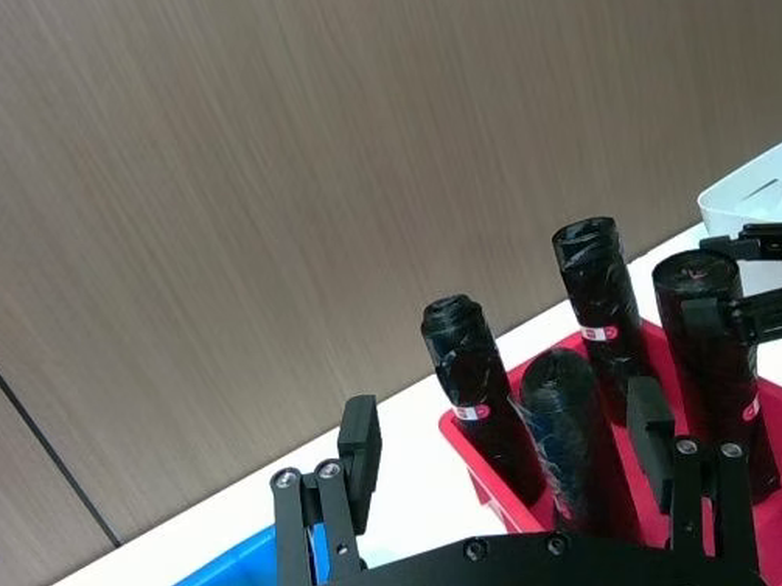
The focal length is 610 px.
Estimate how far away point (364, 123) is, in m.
0.548
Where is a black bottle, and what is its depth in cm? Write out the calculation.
Location: (568, 440)
Endpoints: (540, 460), (613, 439)
Size in pixels = √((613 - 540)² + (460 - 439)²) = 76 px
Actual size ≈ 3.9 cm
Depth = focal length × actual size / size in pixels = 610 × 3.9 / 76 = 31.3 cm
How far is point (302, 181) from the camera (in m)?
0.533
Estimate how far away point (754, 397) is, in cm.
35.3
